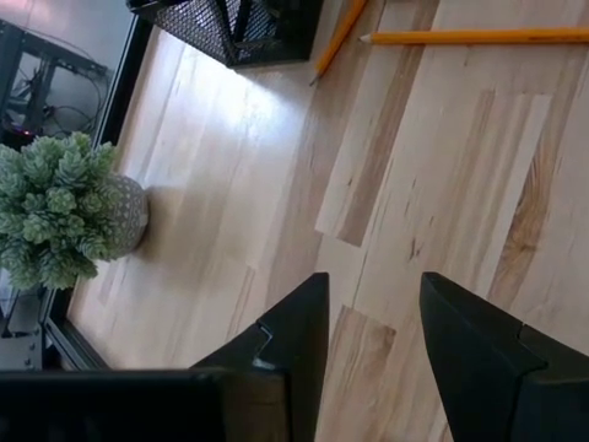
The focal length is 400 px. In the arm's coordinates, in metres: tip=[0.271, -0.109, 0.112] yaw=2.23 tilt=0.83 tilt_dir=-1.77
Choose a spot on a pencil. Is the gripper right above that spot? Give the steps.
Pencil: at (522, 36)
Going straight down, the gripper lands at: (501, 306)
Gap right in the picture ≈ 0.026 m
Gap up in the picture ≈ 0.145 m
Picture right, in the arm's axes = (cos(yaw), sin(yaw)) = (cos(2.23), sin(2.23)) = (-0.612, 0.790)
Picture up, in the arm's axes = (-sin(yaw), cos(yaw)) = (-0.790, -0.612)
Move = gap right · picture right + gap up · picture up = 0.026 · (-0.612, 0.790) + 0.145 · (-0.790, -0.612) = (-0.130, -0.068) m
Target = tip + move = (0.271, -0.109) + (-0.130, -0.068) = (0.141, -0.177) m
Length of the move = √((-0.130)² + (-0.068)²) = 0.147 m
Lined up (within 0.02 m)? 0.147 ≥ 0.02, so no
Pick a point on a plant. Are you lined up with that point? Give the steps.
Plant: at (55, 209)
Going straight down, the gripper lands at: (501, 306)
Gap right in the picture ≈ -0.323 m
Gap up in the picture ≈ 0.082 m
Picture right, in the arm's axes = (cos(yaw), sin(yaw)) = (cos(2.23), sin(2.23)) = (-0.612, 0.790)
Picture up, in the arm's axes = (-sin(yaw), cos(yaw)) = (-0.790, -0.612)
Move = gap right · picture right + gap up · picture up = -0.323 · (-0.612, 0.790) + 0.082 · (-0.790, -0.612) = (0.133, -0.305) m
Target = tip + move = (0.271, -0.109) + (0.133, -0.305) = (0.404, -0.414) m
Length of the move = √(0.133² + (-0.305)²) = 0.333 m
Lined up (within 0.02 m)? 0.333 ≥ 0.02, so no
